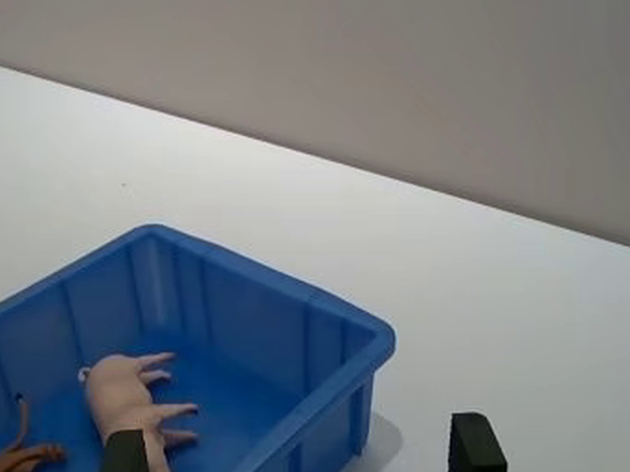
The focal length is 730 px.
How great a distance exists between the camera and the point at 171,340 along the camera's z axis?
1.444 feet

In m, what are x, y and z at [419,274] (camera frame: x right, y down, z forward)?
(0.073, 0.027, 0.510)

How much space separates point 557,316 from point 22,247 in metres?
0.389

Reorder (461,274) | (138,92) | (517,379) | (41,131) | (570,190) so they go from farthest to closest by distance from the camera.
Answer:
1. (138,92)
2. (41,131)
3. (570,190)
4. (461,274)
5. (517,379)

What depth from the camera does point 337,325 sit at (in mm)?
361

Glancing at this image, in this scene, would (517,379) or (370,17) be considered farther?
(370,17)

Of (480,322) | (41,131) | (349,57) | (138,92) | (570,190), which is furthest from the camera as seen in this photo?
(138,92)

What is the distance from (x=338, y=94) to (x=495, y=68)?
144 millimetres

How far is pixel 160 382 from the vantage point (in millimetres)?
410

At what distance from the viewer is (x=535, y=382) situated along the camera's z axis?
1.374 feet

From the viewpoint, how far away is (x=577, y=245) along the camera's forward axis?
0.536 metres

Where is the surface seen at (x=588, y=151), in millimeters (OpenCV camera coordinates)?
(198, -61, 536)

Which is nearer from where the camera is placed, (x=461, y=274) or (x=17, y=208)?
(x=461, y=274)

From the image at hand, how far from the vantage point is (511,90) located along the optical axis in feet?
1.799

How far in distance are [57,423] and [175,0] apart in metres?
0.450

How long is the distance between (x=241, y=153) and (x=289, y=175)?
0.210 ft

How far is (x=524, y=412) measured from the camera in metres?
0.399

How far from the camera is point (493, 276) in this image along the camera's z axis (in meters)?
0.506

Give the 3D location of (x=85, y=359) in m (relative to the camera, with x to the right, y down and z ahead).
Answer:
(-0.132, 0.071, 0.408)

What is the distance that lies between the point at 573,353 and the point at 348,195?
0.232 meters

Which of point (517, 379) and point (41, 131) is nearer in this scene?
point (517, 379)

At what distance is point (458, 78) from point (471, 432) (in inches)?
17.38

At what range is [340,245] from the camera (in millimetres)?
543
